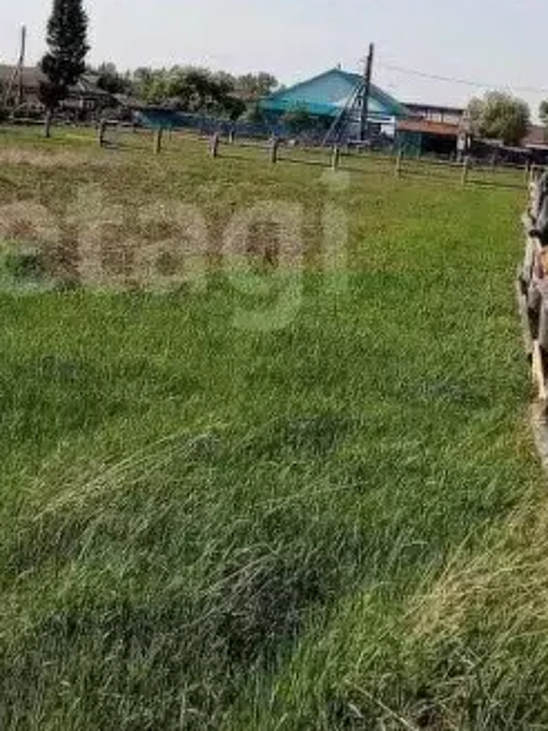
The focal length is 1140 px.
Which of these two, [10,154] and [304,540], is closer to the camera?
[304,540]

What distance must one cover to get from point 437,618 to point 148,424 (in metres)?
2.50

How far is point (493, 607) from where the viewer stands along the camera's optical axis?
158 inches

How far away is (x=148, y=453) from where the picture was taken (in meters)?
5.38

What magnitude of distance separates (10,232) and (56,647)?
10.8 metres

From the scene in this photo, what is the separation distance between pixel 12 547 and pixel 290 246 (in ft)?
39.0

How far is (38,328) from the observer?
8264 mm

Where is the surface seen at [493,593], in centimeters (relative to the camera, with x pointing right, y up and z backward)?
(73, -76, -406)

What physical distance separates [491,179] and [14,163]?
29.9 metres

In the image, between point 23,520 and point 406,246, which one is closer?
point 23,520

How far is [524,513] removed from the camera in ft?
16.7

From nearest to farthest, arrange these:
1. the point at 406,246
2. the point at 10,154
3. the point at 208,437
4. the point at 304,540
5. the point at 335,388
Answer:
the point at 304,540 < the point at 208,437 < the point at 335,388 < the point at 406,246 < the point at 10,154

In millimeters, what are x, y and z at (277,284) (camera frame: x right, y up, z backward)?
(28, 833, -11632)

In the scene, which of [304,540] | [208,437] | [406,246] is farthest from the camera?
[406,246]

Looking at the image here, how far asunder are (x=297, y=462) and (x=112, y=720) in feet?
7.68

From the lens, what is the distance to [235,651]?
390 cm

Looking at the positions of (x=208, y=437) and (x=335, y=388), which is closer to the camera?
(x=208, y=437)

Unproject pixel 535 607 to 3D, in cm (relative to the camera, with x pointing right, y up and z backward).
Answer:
(85, -78, -400)

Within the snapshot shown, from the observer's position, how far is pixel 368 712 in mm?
3450

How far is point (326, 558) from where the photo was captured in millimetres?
4533

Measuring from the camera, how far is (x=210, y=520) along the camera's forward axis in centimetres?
471

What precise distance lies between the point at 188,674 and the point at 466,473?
232cm

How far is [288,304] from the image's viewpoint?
1029 cm
